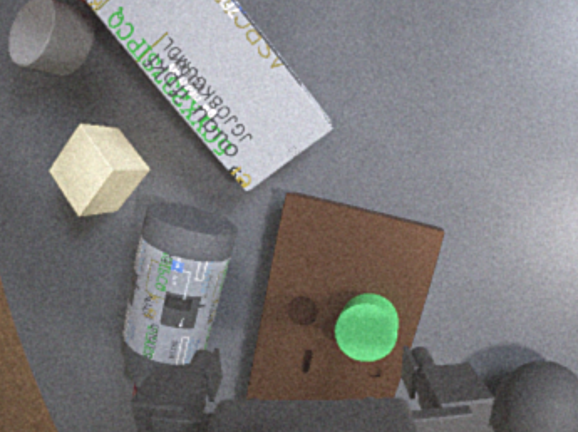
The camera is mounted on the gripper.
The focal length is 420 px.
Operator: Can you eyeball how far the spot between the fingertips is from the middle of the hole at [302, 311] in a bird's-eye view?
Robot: 18 millimetres
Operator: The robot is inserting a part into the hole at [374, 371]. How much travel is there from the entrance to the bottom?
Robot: 3 millimetres
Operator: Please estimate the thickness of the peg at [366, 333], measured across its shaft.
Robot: 31 millimetres
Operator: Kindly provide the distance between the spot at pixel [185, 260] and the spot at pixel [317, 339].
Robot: 84 millimetres
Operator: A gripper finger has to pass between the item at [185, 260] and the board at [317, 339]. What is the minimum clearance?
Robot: 22 millimetres
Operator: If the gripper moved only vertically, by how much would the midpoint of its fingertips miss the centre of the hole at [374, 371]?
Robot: 38 millimetres
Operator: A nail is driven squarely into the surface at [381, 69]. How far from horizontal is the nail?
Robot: 90°
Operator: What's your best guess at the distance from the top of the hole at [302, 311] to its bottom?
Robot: 8 millimetres
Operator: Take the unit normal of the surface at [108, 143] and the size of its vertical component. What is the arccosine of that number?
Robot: 90°
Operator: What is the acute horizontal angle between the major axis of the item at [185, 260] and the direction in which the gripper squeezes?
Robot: 71°
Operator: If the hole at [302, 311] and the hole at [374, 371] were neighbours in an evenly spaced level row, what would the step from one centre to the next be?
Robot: 53 millimetres
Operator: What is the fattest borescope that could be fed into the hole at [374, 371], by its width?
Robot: 8 millimetres
